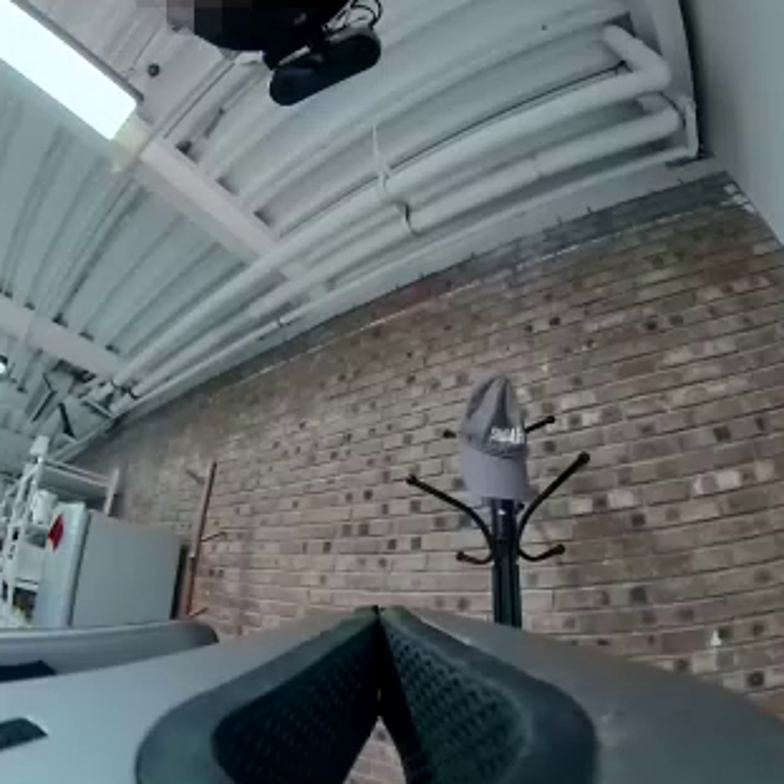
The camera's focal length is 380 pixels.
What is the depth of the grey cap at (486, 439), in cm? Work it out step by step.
True size ≈ 11.0 cm
Edge pixels: (462, 441), (525, 437)
Apparent size = √((525 - 462)² + (441 - 437)²) = 63 px
Depth = focal length · true size / apparent size = 380 · 11.0 / 63 = 66.3 cm
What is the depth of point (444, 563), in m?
1.07
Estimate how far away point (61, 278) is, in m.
2.00
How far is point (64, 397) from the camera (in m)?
2.85
